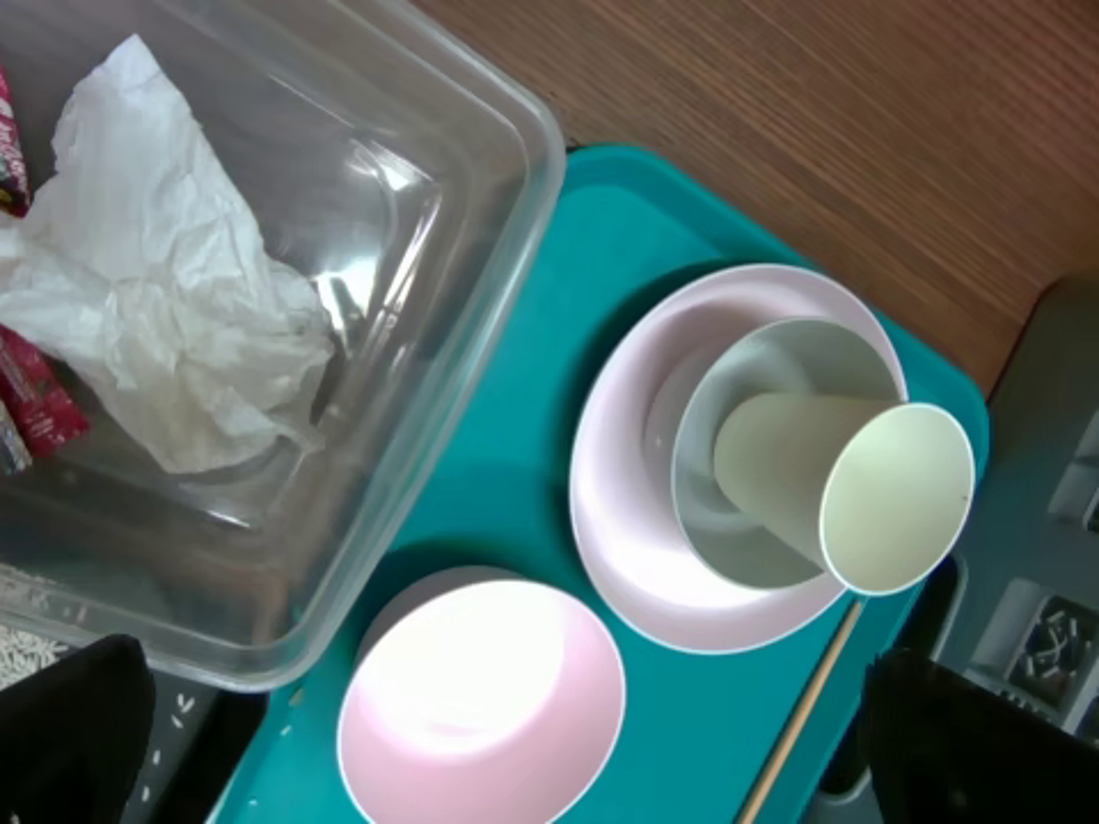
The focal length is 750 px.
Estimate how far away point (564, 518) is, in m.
0.345
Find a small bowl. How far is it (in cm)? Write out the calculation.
Position in the image: (486, 694)
Edges: (346, 695), (623, 695)
Apparent size = 623 - 346 = 277 px
True size ≈ 11.6 cm
Depth = focal length · true size / apparent size = 750 · 11.6 / 277 = 31.4 cm
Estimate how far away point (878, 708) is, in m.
0.092
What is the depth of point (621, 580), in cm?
34.9
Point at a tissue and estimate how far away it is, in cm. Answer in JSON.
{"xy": [129, 275], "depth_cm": 23.9}
